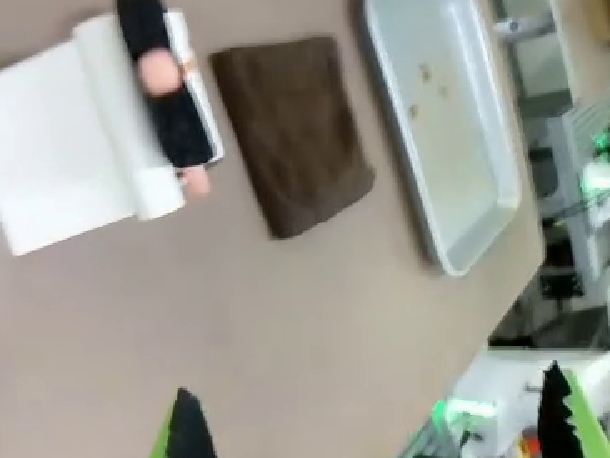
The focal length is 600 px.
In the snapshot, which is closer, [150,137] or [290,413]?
[150,137]

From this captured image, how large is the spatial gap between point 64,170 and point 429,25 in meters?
0.589

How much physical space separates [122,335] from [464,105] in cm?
61.5

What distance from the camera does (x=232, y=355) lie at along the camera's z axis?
17.84 inches

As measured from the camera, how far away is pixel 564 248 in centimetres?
218.5

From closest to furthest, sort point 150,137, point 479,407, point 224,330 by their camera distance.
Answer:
point 150,137, point 224,330, point 479,407

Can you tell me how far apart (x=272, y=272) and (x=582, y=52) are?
2008 mm

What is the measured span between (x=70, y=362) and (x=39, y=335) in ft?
0.089

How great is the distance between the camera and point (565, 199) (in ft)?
6.712

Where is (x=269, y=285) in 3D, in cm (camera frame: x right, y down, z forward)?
(-3.0, 4.6, 49.1)

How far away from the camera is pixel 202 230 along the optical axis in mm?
443

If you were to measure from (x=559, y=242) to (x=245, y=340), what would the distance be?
6.596 ft

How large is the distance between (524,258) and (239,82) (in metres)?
0.660

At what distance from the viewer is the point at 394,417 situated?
0.616 metres

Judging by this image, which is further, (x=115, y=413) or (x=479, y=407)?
(x=479, y=407)

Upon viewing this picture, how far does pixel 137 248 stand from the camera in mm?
397

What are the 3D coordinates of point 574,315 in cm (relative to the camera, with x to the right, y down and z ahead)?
(130.7, 42.0, 270.8)

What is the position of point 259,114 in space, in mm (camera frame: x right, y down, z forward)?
(-38, -94, 485)

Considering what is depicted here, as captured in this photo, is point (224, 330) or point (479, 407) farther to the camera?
point (479, 407)

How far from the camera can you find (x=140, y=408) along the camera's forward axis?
385 mm

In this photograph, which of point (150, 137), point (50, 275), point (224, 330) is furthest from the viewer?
point (224, 330)

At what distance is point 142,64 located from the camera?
0.786ft

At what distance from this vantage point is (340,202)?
0.556 metres
